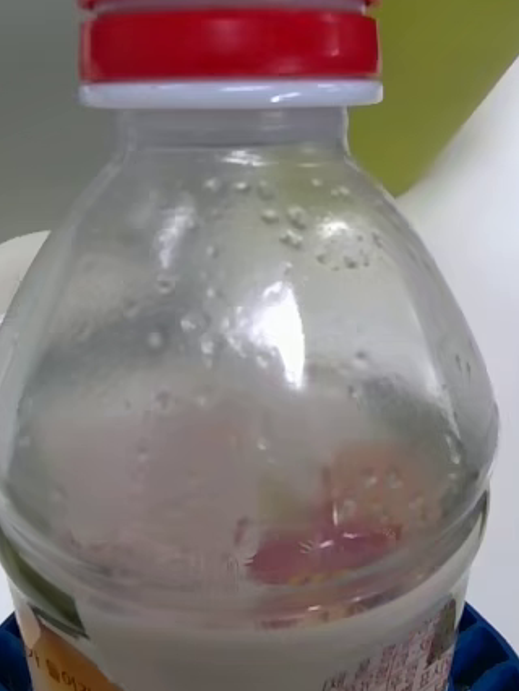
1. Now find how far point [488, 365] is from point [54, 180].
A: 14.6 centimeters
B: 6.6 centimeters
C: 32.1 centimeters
C
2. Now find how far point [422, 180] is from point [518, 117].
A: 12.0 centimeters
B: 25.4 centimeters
A
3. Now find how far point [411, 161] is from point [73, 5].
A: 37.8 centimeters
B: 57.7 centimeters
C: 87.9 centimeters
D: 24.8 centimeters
D
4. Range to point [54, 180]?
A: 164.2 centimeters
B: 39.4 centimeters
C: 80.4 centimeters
B
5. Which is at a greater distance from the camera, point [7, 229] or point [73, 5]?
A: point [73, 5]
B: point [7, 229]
B
